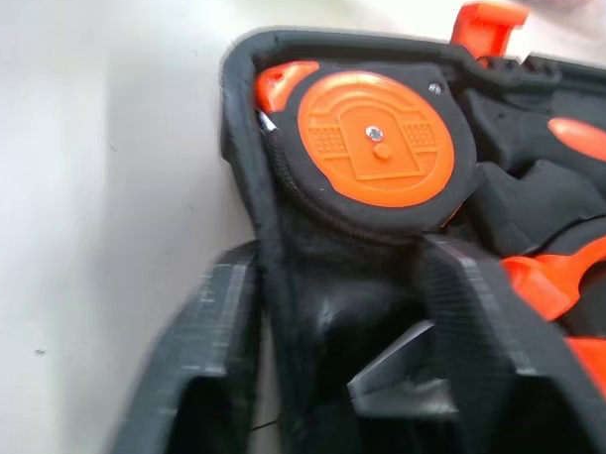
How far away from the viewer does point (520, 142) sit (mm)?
Close to 118 millimetres.
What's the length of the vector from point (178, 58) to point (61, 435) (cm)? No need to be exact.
They're about 12 centimetres apart.
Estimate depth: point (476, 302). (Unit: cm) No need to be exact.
6 centimetres from the camera.
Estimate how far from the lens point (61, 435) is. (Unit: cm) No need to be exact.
About 8 centimetres from the camera.
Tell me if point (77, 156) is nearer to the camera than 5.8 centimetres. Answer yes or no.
no
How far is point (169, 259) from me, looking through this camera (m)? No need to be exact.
0.10 metres or so.
